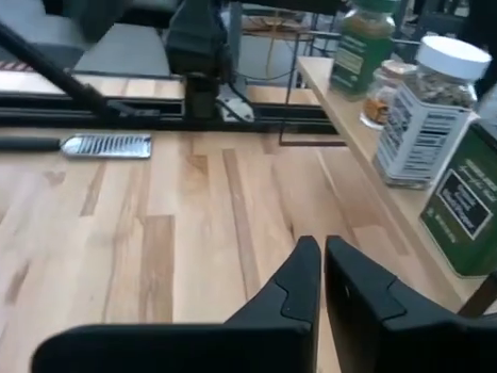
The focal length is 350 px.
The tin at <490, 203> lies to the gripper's right.
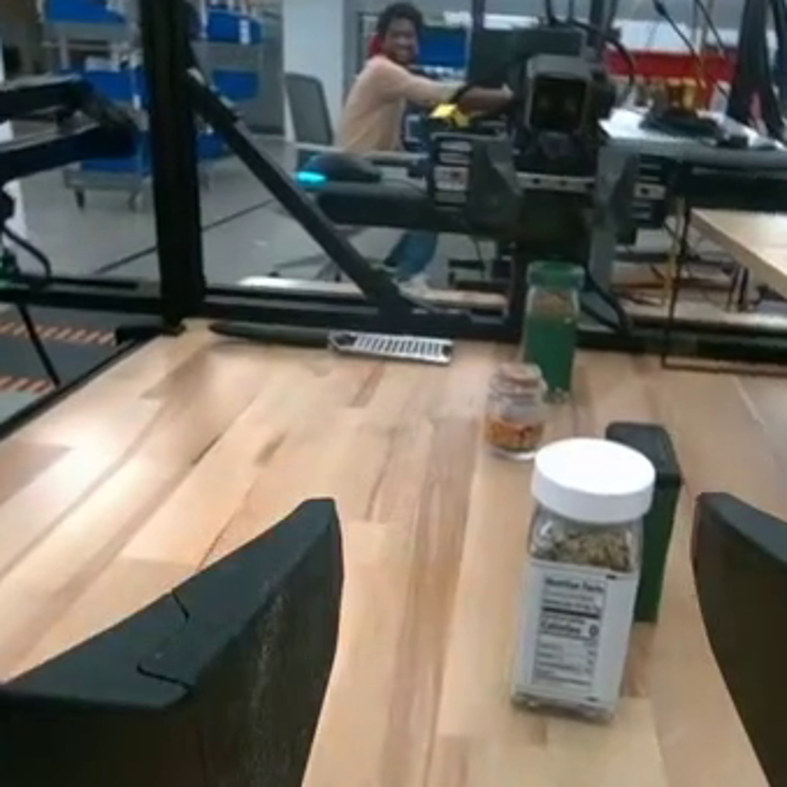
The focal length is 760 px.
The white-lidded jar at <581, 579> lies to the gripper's right.
